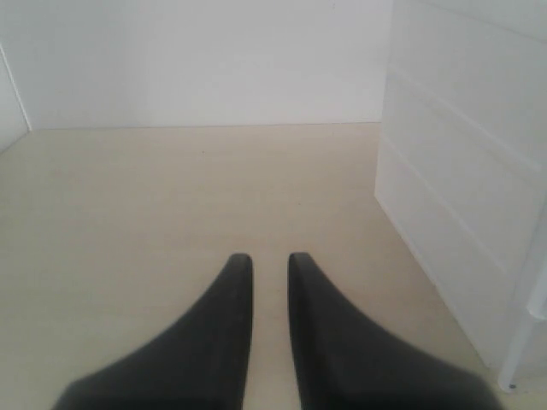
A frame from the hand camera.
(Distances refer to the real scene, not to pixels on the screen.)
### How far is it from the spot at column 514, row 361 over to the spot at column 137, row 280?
0.236 m

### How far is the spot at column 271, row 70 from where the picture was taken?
0.512 m

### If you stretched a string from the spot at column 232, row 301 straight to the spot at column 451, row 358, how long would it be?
0.202 m

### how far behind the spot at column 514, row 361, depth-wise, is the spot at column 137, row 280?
0.080 m

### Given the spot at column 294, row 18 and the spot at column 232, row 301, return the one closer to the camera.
The spot at column 232, row 301

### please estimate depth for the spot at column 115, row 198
0.398 m

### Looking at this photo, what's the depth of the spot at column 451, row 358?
0.240 m

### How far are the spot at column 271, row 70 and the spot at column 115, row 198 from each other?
0.240 m

